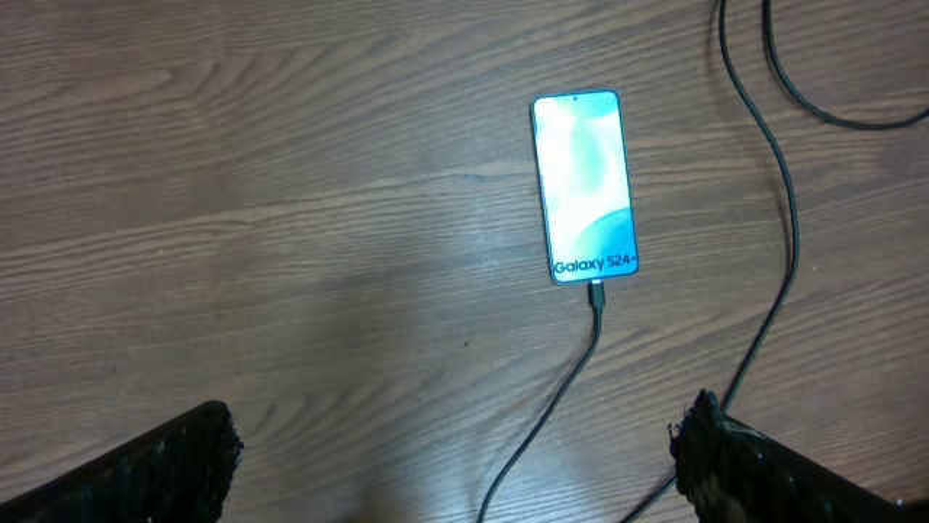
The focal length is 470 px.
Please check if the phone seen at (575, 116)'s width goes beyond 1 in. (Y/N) Y
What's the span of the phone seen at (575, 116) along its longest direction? I'd guess 15.6 cm.
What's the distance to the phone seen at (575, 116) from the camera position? That's 39.6 cm.
